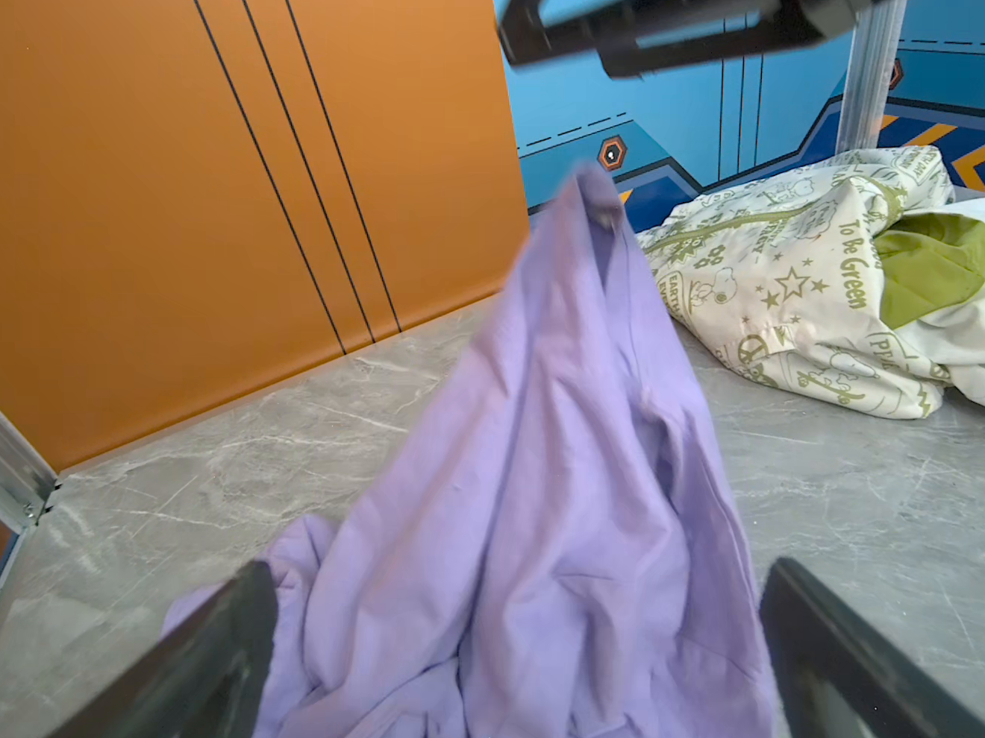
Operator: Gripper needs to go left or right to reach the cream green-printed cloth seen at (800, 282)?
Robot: right
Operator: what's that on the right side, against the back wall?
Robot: It's a crumpled cream fabric item with green printed words and drawings.
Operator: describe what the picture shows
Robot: A lavender cloth is bunched up and peaked on a grey marbled surface in front of orange and blue panels, with a crumpled cream and green printed fabric behind it and dark gripper parts at the edges.
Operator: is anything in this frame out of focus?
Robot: Yes, the dark gripper parts close to the camera are blurry.
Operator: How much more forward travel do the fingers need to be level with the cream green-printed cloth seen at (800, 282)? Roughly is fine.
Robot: 31 cm
